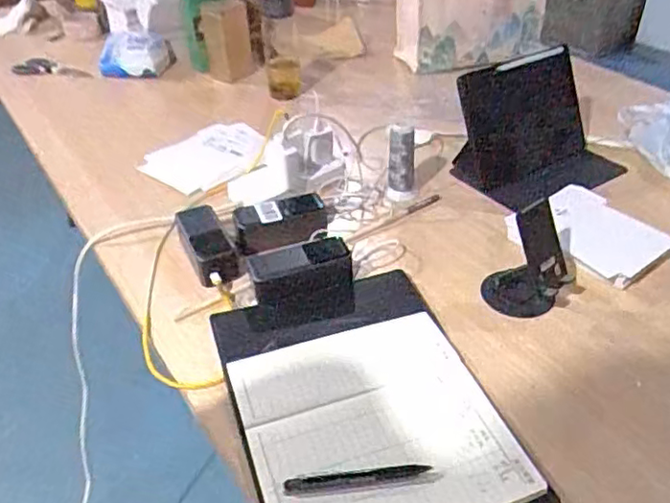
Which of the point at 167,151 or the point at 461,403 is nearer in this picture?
the point at 461,403

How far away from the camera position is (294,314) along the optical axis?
785 millimetres

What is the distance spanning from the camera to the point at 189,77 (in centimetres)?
156.2

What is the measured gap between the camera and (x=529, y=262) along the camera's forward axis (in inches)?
31.25

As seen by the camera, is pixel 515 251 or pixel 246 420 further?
pixel 515 251

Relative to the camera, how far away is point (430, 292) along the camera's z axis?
2.752 ft

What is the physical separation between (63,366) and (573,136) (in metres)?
1.61

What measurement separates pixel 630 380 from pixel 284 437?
398mm

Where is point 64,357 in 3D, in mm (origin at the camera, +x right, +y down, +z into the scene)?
(-840, 331, 2009)

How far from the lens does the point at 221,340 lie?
77.2cm

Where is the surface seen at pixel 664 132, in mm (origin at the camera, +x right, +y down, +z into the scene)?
(623, -224, 1143)

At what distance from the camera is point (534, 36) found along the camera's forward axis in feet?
5.06

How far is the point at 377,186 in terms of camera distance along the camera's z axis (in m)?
1.03

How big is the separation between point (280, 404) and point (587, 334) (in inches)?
15.04

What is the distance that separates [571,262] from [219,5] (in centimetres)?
113.9

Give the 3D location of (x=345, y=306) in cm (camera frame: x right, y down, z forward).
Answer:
(1.4, 6.9, 78.2)

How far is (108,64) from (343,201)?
0.93 meters

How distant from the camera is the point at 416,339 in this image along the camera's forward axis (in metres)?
0.74

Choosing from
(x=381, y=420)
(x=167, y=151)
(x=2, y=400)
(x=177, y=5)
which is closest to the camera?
(x=381, y=420)

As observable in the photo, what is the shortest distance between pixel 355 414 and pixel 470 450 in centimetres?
12.4

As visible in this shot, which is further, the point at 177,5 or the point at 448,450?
the point at 177,5

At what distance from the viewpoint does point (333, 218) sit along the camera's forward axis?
3.155ft

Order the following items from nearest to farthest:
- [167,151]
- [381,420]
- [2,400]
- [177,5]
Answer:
[381,420]
[167,151]
[177,5]
[2,400]
